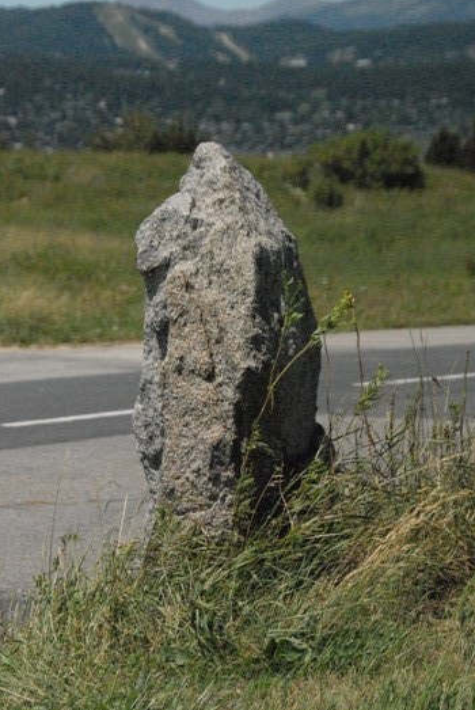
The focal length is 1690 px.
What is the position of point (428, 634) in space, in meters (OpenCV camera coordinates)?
(0.56, 0.82, 4.95)

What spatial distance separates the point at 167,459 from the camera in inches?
213

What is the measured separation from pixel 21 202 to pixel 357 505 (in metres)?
33.2

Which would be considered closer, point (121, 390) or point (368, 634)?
point (368, 634)

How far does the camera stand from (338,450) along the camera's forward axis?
6.16m

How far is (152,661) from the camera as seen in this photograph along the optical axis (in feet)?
15.3

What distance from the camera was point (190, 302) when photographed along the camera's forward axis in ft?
17.8

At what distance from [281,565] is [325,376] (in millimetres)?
7199

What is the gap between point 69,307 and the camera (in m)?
19.3

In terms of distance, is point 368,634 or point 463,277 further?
point 463,277

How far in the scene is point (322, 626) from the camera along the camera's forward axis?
4.83 m

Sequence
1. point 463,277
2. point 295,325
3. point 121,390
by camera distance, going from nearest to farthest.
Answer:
point 295,325 → point 121,390 → point 463,277

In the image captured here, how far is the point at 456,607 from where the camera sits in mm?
5192

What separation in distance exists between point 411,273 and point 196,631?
23.8m

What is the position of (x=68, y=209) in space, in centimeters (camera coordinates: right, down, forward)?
(-377, -324, 3779)

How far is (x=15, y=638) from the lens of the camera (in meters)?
4.77

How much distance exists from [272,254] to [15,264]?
782 inches

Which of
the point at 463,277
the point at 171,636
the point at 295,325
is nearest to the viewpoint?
the point at 171,636

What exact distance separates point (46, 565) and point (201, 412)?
5.02ft

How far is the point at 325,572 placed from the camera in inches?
209

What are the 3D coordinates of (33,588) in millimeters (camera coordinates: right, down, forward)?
(-735, 840, 6070)

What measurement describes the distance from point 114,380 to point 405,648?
819 cm
